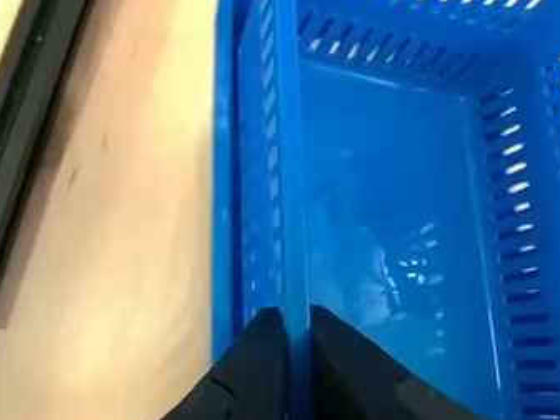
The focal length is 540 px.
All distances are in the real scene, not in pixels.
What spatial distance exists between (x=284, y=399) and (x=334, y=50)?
14.8 cm

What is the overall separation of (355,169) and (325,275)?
4.0cm

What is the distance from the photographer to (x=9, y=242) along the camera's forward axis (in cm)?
19.2

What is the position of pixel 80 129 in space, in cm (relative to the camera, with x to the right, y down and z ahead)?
(-7.9, -3.2, 21.0)

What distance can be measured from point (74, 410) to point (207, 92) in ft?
0.443

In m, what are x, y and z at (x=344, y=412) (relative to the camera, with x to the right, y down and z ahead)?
(0.008, 0.027, 0.071)

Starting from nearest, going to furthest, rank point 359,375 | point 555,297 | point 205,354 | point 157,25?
point 359,375 < point 555,297 < point 205,354 < point 157,25

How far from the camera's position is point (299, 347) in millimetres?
91

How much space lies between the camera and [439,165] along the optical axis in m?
0.203

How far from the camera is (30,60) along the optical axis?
0.645 feet

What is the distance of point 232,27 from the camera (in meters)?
0.159

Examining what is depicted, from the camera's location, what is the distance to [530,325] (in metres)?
0.182

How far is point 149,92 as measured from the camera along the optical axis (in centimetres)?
22.2

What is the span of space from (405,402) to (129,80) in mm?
189

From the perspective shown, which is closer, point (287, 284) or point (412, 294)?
point (287, 284)

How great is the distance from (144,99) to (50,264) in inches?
3.02

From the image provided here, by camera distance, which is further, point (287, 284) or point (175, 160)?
point (175, 160)

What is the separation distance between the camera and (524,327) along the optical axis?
18.4 centimetres

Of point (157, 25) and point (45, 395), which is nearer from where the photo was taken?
point (45, 395)

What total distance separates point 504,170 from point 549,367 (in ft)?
0.226

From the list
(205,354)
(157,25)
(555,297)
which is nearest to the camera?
(555,297)

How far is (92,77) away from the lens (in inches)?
8.57

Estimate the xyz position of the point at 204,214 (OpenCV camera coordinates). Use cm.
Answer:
(-3.0, 0.2, 21.1)
